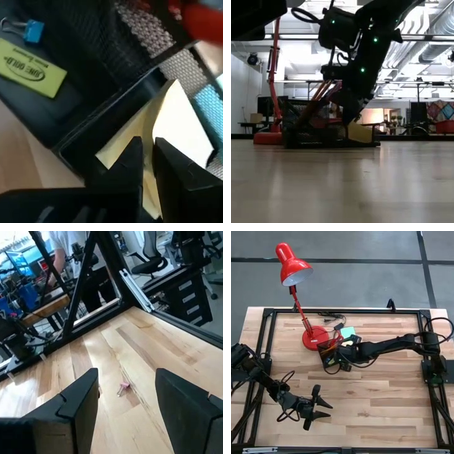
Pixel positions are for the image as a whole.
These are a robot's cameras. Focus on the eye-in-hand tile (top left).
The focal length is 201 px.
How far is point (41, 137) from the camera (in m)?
0.129
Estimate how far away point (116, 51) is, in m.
0.155
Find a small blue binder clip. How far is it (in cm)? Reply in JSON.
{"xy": [28, 30], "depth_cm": 13.0}
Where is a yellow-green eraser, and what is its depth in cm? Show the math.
Pixel: (21, 67)
Edges: (14, 81), (28, 51)
Size in the image = sqrt((28 - 14)^2 + (81 - 51)^2) = 33 px
True size ≈ 2.1 cm
Distance = focal length * true size / size in the image = 201 * 2.1 / 33 = 12.8 cm
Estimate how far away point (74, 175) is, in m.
0.136
